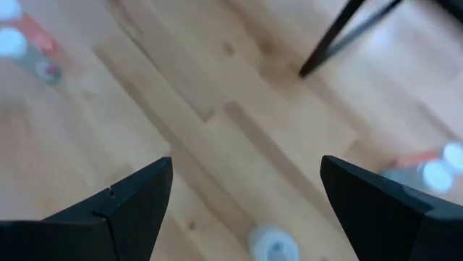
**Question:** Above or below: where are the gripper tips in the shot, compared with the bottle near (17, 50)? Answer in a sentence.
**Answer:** In the shot, the gripper tips are below the bottle near (17, 50).

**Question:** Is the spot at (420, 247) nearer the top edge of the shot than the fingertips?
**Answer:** No.

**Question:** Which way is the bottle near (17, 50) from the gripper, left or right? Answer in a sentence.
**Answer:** In the photo, the bottle near (17, 50) is found to the left of the gripper.

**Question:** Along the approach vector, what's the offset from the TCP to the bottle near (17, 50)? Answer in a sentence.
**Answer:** Ignoring sideways offset, the bottle near (17, 50) is ahead of the fingertips along the gripper's axis by 4.6in.

